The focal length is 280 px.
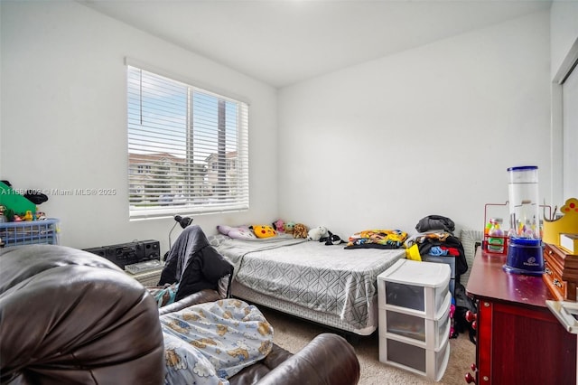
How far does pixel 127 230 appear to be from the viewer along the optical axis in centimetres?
252

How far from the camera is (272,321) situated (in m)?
2.60

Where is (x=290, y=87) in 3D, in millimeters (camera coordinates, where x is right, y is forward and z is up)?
(19, 3998, 1508)

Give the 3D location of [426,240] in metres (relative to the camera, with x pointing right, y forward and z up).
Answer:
(1.29, 2.62, -0.45)

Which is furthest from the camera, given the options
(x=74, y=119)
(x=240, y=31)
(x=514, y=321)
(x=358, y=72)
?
(x=358, y=72)

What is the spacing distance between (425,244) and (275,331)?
5.16ft

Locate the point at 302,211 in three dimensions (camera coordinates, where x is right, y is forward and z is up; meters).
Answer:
(0.19, 3.85, -0.27)

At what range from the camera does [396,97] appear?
10.2ft

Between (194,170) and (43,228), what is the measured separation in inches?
56.9

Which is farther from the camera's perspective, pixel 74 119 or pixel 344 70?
pixel 344 70

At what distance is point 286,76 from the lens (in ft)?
12.1

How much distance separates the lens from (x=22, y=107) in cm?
196

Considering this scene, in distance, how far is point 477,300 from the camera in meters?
1.08

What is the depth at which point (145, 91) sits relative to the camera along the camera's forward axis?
2.67m

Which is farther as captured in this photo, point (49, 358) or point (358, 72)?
point (358, 72)

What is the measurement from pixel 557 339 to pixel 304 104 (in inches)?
135

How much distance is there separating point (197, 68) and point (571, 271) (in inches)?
131

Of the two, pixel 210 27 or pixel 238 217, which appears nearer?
pixel 210 27

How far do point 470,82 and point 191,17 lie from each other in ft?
8.73

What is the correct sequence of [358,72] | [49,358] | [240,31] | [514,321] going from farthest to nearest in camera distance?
1. [358,72]
2. [240,31]
3. [514,321]
4. [49,358]

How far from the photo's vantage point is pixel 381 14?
2373 mm

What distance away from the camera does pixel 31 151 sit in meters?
2.00

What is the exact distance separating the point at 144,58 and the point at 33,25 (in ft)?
2.58
